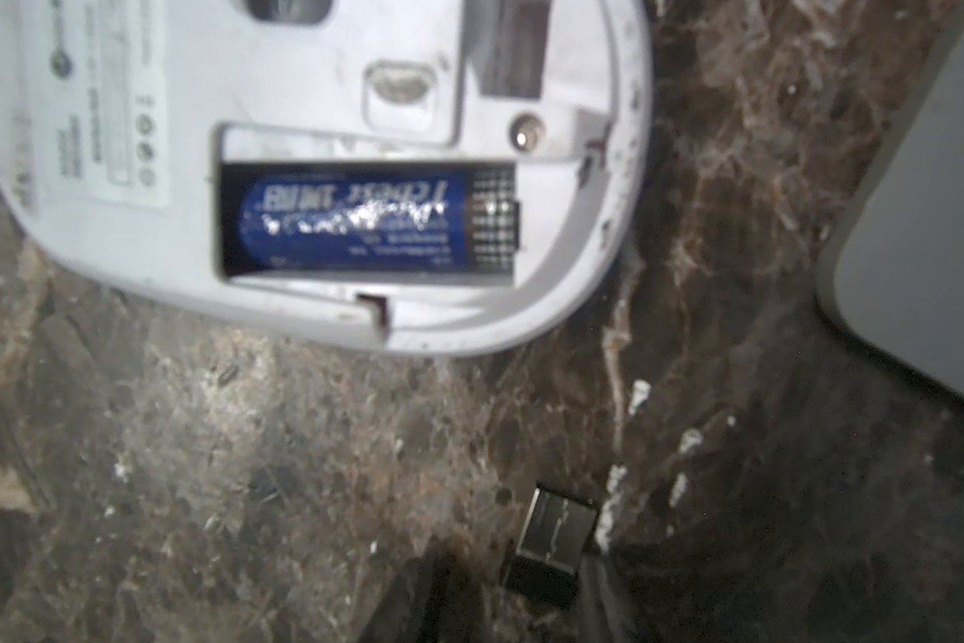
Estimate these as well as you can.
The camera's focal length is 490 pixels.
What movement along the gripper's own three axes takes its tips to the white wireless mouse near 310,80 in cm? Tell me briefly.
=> Head 2.4 centimetres left, 8.3 centimetres up and 0.2 centimetres forward.
